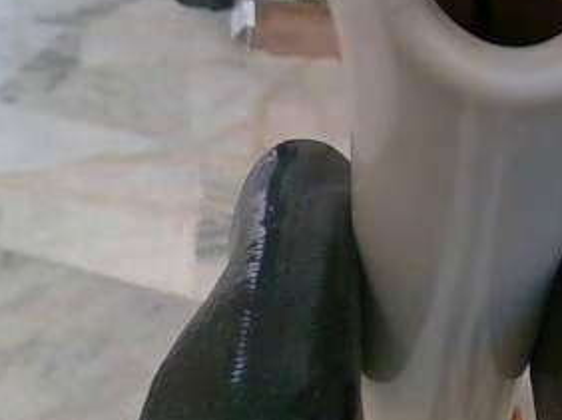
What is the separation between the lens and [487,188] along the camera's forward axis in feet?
0.208

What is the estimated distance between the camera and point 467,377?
87mm

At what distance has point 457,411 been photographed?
0.094m

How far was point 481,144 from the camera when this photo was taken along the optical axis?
61 mm

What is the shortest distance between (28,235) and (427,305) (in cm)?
118.4

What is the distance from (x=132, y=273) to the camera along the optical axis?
1152mm

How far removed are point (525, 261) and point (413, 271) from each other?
0.033ft

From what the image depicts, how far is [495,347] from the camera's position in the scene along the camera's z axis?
82 mm

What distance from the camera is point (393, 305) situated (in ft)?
0.256

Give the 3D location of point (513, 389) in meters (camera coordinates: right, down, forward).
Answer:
(0.029, 0.022, 0.100)

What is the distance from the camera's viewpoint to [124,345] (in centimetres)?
106.2

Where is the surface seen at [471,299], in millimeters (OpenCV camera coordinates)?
(18, 8, 75)

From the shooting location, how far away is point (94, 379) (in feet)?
3.364

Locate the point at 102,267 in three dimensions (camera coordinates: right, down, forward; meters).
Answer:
(-0.238, 0.077, 1.160)
